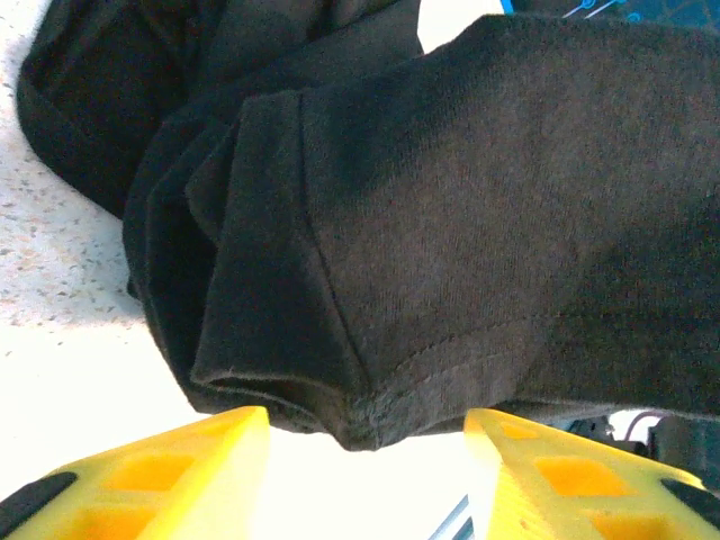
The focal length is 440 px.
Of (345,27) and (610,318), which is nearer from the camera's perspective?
(610,318)

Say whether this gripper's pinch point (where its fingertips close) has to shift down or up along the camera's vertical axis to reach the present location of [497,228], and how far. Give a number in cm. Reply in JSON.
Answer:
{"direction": "up", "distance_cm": 4.3}

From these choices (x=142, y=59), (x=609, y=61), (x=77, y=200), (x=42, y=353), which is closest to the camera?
(x=609, y=61)

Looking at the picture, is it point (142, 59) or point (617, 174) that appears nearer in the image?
point (617, 174)

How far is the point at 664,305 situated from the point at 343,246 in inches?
2.83

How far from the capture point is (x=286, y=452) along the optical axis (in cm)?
24.4

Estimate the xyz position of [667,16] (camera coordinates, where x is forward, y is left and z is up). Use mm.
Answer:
(561, -398, 327)

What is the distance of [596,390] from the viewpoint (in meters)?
0.098

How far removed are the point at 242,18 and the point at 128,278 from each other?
0.140 m

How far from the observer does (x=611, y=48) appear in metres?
0.093

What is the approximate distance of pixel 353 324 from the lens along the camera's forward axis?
0.095 m

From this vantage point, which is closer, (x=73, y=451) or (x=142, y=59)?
(x=73, y=451)

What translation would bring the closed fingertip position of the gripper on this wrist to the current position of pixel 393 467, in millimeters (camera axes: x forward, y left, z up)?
(199, -21, -98)

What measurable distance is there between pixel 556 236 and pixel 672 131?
3.3 centimetres

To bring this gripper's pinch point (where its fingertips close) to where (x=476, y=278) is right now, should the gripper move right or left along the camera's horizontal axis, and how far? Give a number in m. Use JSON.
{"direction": "right", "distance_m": 0.025}

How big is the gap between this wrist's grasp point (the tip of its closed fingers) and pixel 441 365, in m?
0.022

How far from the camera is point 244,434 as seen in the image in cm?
7.9

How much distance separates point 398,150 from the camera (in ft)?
0.310

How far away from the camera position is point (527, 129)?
9.4 cm

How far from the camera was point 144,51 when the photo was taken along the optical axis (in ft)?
0.760

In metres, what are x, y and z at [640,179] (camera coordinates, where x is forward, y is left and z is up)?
(0.095, -0.061, 0.020)

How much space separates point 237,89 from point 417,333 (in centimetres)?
15.5

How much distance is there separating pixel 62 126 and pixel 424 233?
18.0 cm

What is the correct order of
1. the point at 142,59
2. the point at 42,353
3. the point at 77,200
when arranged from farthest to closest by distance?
1. the point at 142,59
2. the point at 77,200
3. the point at 42,353

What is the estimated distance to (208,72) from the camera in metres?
0.207

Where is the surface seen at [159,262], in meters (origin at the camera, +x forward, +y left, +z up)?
(0.147, 0.068, 0.002)

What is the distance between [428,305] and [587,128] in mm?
52
